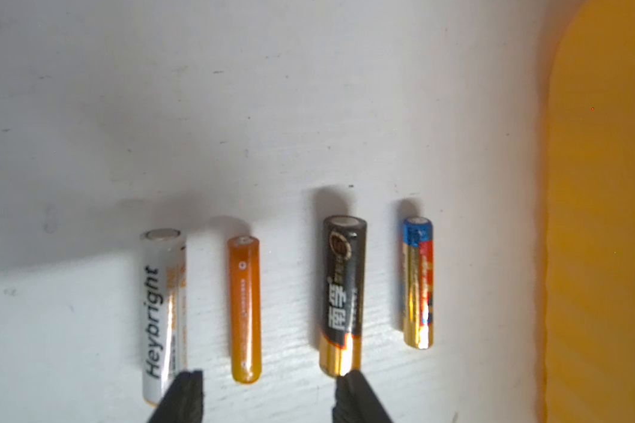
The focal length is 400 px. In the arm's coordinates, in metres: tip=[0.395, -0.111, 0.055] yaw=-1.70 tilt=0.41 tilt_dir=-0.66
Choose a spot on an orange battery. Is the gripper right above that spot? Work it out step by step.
Orange battery: at (244, 305)
Where the gripper would land: (250, 316)
Gap right in the picture ≈ -0.002 m
Gap up in the picture ≈ 0.004 m
Picture right, in the arm's axes = (cos(yaw), sin(yaw)) = (cos(-1.70), sin(-1.70)) = (-0.129, -0.992)
Picture up, in the arm's axes = (-sin(yaw), cos(yaw)) = (0.992, -0.129)
Move = gap right · picture right + gap up · picture up = -0.002 · (-0.129, -0.992) + 0.004 · (0.992, -0.129) = (0.004, 0.001) m
New position = tip + move = (0.395, -0.111) + (0.004, 0.001) = (0.399, -0.110) m
Distance to move = √(0.004² + 0.001²) = 0.004 m
Lined up (within 0.02 m)? 0.004 < 0.02, so yes
